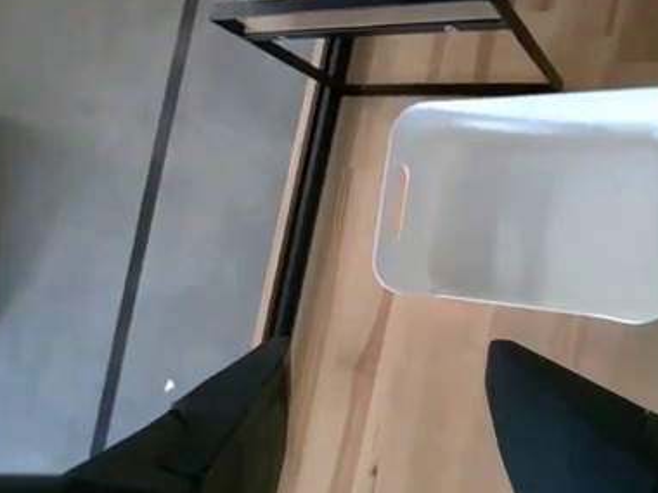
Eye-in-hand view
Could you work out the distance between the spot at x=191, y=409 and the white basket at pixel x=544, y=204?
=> roughly 39.9 cm
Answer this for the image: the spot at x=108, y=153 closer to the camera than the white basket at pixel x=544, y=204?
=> no
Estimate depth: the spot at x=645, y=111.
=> roughly 35.6 cm
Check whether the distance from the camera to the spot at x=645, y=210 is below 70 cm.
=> yes
